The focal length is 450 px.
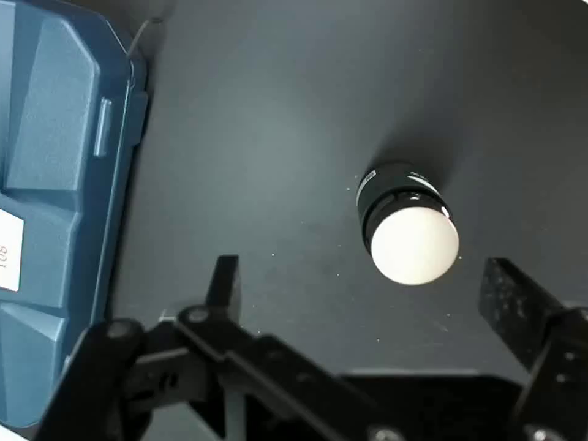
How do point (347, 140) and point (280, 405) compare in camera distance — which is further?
point (347, 140)

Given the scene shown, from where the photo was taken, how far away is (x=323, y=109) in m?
0.381

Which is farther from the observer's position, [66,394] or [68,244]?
[68,244]

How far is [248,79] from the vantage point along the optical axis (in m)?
0.378

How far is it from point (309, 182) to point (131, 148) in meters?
0.159

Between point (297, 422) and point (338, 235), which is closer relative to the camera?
point (297, 422)

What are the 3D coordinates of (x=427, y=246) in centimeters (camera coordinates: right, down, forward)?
(8.4, 1.6, 28.5)

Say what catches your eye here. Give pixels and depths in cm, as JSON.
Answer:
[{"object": "bottle", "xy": [413, 245], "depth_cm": 28.6}]

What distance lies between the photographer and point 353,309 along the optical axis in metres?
0.443

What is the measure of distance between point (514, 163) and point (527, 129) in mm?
29

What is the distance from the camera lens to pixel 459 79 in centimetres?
36.5

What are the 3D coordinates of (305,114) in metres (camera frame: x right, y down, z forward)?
(0.009, -0.090, 0.384)

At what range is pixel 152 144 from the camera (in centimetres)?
40.5

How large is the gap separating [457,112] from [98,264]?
33.8 centimetres

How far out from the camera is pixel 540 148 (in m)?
0.378

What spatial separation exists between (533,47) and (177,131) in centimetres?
29.7

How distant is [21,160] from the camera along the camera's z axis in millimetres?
333

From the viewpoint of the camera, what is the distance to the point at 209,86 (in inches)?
15.09
